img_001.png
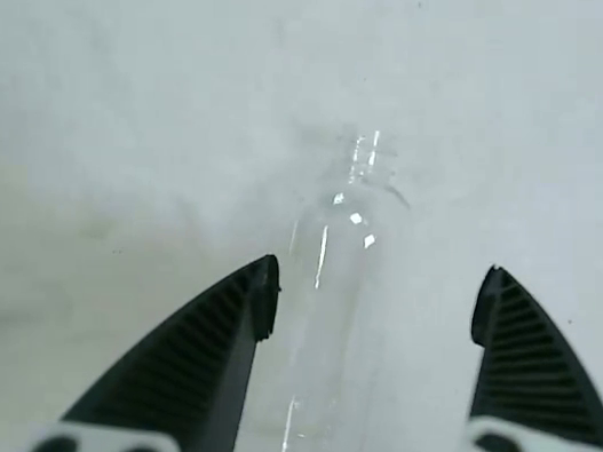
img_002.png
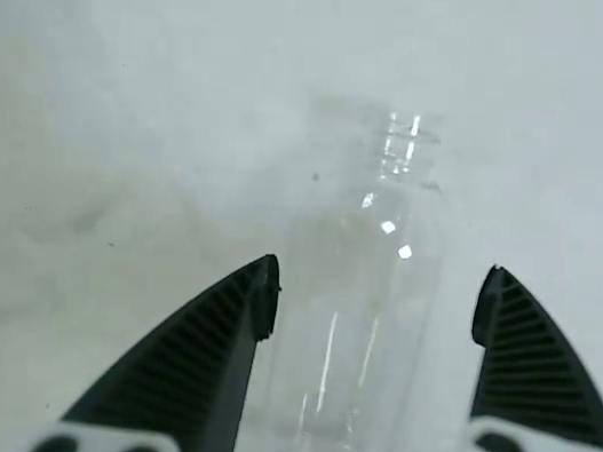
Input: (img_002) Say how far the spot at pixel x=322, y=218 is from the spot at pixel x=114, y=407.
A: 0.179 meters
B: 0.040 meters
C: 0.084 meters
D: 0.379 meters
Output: C
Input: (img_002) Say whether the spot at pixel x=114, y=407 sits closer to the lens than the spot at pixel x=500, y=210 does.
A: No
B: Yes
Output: B
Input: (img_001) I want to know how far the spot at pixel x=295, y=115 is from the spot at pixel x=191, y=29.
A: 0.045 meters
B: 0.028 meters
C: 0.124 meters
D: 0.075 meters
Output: A
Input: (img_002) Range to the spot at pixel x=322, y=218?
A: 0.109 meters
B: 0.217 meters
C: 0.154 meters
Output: C
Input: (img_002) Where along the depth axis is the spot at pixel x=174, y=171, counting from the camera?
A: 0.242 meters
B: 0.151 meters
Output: B
